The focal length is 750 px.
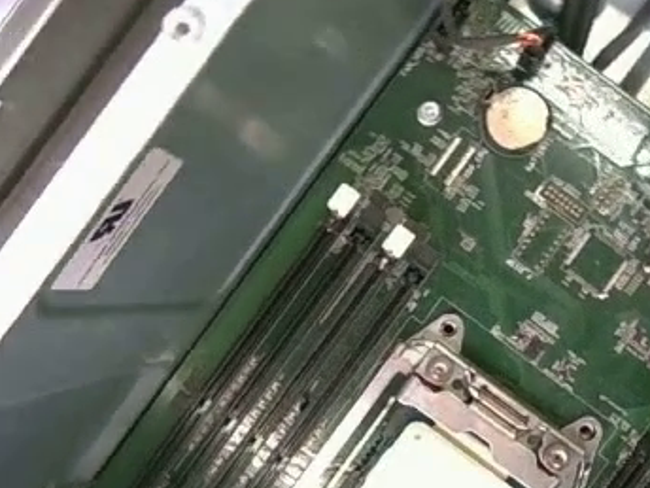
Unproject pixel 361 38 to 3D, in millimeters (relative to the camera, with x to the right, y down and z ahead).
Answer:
(10, -50, 189)

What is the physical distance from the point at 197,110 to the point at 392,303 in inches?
4.74

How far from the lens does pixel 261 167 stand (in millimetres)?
192

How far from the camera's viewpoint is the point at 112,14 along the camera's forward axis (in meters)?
0.098

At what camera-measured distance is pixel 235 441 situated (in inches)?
9.52

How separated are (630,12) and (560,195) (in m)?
0.074

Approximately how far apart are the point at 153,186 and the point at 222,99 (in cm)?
2.0

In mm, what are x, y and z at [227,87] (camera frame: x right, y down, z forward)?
(-16, -27, 134)

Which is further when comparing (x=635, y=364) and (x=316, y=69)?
(x=635, y=364)

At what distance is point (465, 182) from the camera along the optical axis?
0.789ft

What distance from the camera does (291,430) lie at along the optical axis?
9.34 inches

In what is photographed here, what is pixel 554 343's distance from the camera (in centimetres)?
23.4

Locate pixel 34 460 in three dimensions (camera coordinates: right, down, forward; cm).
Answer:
(-7.2, 5.5, 19.4)

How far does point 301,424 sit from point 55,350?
10.3 centimetres

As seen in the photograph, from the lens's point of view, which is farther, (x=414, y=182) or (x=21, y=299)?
(x=414, y=182)

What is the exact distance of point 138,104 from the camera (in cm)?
9.8

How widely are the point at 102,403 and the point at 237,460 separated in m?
0.049

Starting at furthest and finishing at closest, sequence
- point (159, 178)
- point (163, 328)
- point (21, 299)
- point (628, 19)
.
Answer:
point (628, 19) > point (163, 328) > point (159, 178) > point (21, 299)

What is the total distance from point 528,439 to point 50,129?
0.593 feet

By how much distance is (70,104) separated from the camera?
0.099 meters

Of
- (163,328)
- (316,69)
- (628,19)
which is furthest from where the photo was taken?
(628,19)

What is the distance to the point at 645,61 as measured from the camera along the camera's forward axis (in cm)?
25.1

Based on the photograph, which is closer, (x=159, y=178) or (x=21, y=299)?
(x=21, y=299)
